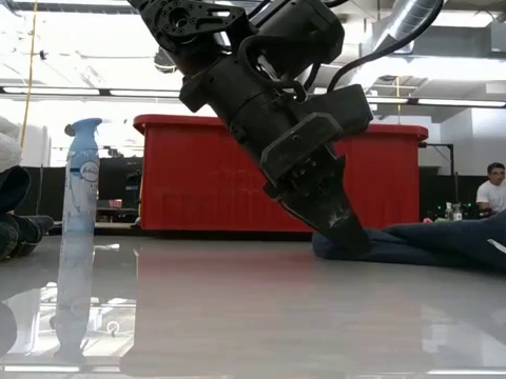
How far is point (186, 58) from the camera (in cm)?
31.3
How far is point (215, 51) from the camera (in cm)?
32.4
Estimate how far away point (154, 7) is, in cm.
31.1
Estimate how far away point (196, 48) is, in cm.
30.7
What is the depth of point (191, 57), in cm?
31.1
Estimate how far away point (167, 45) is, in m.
0.305
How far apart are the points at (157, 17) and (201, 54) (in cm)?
5.1
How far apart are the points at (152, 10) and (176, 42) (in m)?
0.037
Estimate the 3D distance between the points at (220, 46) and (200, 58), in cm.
2.7
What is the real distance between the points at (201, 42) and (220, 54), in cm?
3.3
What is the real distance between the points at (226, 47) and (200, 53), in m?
0.049
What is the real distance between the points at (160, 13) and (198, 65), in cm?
5.4
